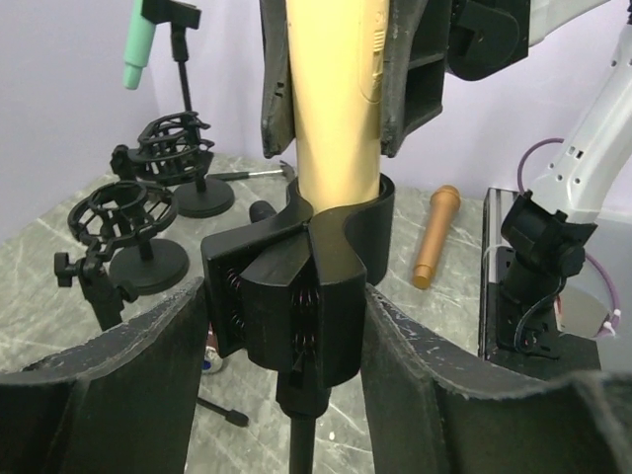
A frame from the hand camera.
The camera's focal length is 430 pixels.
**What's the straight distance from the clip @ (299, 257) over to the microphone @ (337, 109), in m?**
0.051 meters

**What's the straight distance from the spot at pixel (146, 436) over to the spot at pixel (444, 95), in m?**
0.755 meters

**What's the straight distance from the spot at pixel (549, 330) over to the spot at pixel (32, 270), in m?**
0.697 meters

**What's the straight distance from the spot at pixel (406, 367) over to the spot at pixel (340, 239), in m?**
0.064 meters

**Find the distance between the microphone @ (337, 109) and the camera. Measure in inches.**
5.6 inches

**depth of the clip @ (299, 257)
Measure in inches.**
5.3 inches

